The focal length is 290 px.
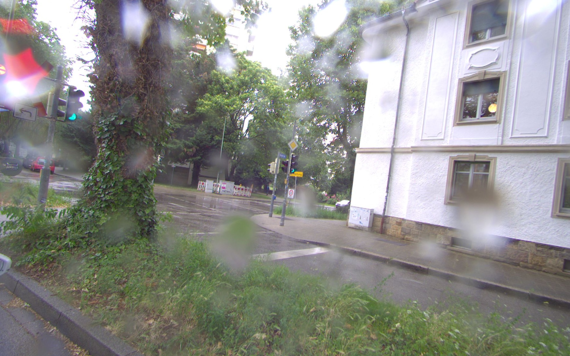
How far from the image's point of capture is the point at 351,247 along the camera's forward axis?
931 cm

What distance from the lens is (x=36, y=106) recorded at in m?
6.56

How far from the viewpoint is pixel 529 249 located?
30.9 ft

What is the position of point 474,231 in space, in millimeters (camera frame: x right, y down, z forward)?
(6839, 1590, 10651)

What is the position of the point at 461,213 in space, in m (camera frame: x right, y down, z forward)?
(6.59, 1.00, 11.04)

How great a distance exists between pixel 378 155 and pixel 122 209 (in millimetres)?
12141

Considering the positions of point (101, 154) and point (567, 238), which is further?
point (101, 154)

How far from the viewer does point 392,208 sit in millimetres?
13332

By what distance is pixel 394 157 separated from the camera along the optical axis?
530 inches

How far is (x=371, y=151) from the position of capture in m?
14.3

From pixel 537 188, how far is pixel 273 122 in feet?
94.5

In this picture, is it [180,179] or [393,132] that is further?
[180,179]

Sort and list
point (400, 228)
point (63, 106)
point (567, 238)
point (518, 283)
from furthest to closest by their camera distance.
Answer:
point (400, 228), point (567, 238), point (518, 283), point (63, 106)

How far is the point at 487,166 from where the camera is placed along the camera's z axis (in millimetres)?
11046

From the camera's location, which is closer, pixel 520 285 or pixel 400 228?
pixel 520 285

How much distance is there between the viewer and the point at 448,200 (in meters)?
11.3

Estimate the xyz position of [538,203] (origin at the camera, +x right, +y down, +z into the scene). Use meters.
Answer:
(8.14, 0.54, 9.46)

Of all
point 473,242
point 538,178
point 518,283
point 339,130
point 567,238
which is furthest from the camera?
point 339,130

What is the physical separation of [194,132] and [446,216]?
27.7m

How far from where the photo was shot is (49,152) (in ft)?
22.4

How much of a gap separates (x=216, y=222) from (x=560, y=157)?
38.7 feet

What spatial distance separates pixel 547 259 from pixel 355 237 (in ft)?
19.6

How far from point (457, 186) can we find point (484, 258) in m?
2.86
